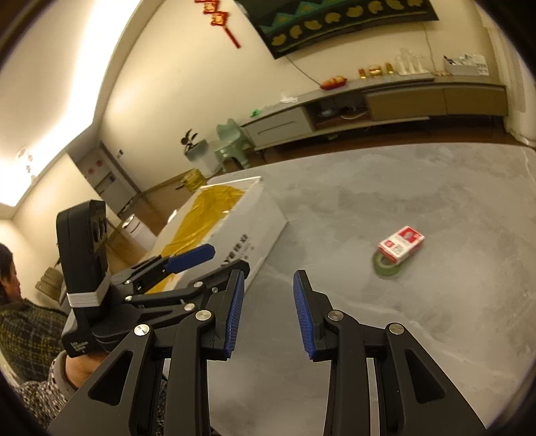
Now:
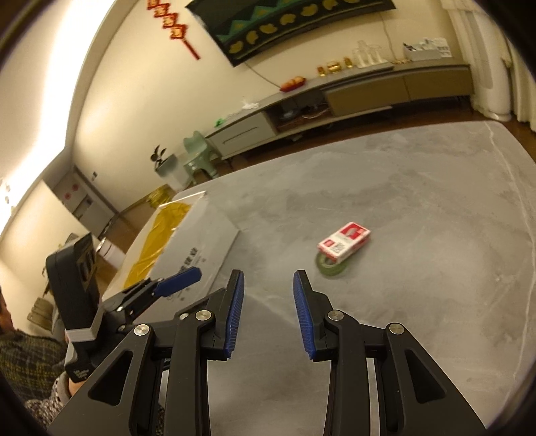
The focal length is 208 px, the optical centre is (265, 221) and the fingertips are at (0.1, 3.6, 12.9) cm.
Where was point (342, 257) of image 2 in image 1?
[401, 258]
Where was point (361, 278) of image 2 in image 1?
[414, 281]
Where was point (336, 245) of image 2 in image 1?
[396, 247]
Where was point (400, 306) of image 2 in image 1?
[448, 311]
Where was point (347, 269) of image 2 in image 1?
[401, 271]
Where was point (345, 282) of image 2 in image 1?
[399, 284]
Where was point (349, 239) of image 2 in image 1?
[407, 242]
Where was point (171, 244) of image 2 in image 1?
[222, 228]
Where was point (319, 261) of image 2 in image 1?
[376, 260]
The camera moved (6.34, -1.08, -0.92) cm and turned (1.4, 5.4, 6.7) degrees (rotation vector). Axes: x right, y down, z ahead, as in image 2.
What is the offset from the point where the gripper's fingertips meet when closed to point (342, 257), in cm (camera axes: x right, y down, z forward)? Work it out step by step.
In image 1: (401, 258)
Lens distortion: too large to triangulate
Depth by eye ≈ 25.8 cm
Right of the camera ≈ 10.1 cm
Down from the camera ≈ 4.7 cm
From the fingertips = (right, down, depth) - fingertips = (10.1, 4.7, 25.8) - (0.1, 3.6, 12.9) = (10.0, 1.1, 12.9) cm
Between the fingers? no
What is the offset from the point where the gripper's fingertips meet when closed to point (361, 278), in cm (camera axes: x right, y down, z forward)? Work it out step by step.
In image 1: (414, 281)
Lens distortion: too large to triangulate
Depth by eye ≈ 24.6 cm
Right of the camera ≈ 12.6 cm
Down from the camera ≈ 7.5 cm
From the fingertips = (right, down, depth) - fingertips = (12.6, 7.5, 24.6) - (0.1, 3.6, 12.9) = (12.5, 3.9, 11.7) cm
Between the fingers? no
